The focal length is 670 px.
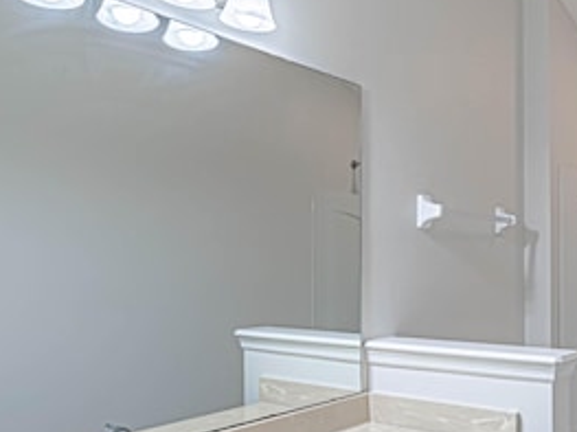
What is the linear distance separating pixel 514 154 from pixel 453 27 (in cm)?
67

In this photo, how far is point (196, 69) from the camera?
5.72 ft

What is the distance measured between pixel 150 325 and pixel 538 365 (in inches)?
38.0

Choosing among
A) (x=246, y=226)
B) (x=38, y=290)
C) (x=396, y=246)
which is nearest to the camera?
(x=38, y=290)

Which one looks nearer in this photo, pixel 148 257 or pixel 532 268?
pixel 148 257

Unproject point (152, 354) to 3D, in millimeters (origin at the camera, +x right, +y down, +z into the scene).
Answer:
(-300, 324, 1633)

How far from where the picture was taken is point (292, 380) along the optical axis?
1891mm

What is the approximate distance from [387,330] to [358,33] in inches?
37.2

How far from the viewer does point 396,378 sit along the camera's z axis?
77.6 inches

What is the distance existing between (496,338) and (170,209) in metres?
1.63

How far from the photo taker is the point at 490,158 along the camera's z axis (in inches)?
107

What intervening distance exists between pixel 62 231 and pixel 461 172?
1538 mm

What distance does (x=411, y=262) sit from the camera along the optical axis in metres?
2.25

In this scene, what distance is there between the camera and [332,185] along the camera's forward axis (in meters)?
2.04

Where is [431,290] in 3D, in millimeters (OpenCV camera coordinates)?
(512, 267, 2331)

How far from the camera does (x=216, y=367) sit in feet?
5.65

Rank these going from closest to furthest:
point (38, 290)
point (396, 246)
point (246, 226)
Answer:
point (38, 290) → point (246, 226) → point (396, 246)

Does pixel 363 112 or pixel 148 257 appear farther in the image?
pixel 363 112

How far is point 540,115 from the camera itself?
2.95m

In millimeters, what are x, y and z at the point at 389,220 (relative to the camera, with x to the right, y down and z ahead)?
(335, 16, 2170)

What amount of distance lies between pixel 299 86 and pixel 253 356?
76 cm

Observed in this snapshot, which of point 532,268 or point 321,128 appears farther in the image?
point 532,268

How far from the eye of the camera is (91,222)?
156cm
